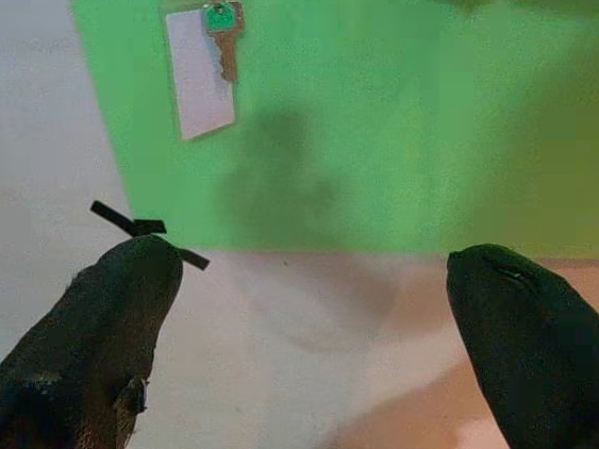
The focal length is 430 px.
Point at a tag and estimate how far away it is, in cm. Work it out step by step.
Pixel: (203, 93)
Endpoints: (193, 11), (209, 131)
Span in the image = √((209 − 193)² + (131 − 11)²) = 121 px
True span ≈ 7.8 cm
Distance from the camera = focal length × true span ÷ span in the image = 430 × 7.8 ÷ 121 = 27.7 cm
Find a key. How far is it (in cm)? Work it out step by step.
Pixel: (222, 17)
Endpoints: (224, 2), (224, 79)
Span in the image = 79 − 2 = 77 px
True span ≈ 4.7 cm
Distance from the camera = focal length × true span ÷ span in the image = 430 × 4.7 ÷ 77 = 26.2 cm
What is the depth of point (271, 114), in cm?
33.1
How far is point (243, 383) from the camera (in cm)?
60.9
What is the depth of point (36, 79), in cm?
32.4
